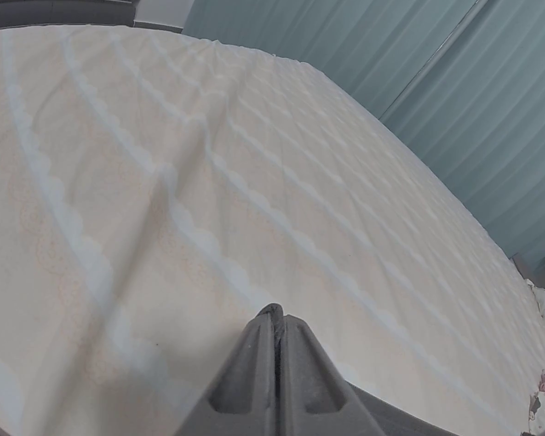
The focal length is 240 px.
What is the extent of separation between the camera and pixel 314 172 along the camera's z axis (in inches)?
12.21

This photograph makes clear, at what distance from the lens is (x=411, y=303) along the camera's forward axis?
0.246 meters

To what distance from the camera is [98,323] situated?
3.93 inches

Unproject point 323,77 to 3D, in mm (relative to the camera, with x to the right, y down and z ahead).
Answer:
(214, -585, 886)

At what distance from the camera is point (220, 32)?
4.997ft

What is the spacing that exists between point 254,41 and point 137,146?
1741 mm

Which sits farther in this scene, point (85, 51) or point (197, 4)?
point (197, 4)

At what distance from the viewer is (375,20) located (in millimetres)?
1045

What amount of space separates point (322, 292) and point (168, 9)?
2.226 metres

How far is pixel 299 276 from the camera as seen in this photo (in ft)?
0.624

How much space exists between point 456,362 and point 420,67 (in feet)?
4.738

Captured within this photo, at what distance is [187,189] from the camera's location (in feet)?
0.607

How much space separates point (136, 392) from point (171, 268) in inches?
2.85

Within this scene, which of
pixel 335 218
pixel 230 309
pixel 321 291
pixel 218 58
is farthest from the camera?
pixel 218 58

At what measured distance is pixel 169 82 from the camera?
274mm

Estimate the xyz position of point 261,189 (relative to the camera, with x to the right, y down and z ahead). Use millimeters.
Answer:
(-11, -28, 233)

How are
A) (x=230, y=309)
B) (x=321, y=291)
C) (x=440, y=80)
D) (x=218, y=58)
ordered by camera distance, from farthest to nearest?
(x=440, y=80) → (x=218, y=58) → (x=321, y=291) → (x=230, y=309)

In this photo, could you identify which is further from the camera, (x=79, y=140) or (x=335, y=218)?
(x=335, y=218)

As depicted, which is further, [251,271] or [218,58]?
[218,58]

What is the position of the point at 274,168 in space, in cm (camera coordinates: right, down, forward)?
(0.2, -5.6, 26.7)

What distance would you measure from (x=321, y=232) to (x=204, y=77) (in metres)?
0.296

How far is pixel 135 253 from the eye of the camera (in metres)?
0.130

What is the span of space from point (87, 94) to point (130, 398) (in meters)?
0.261
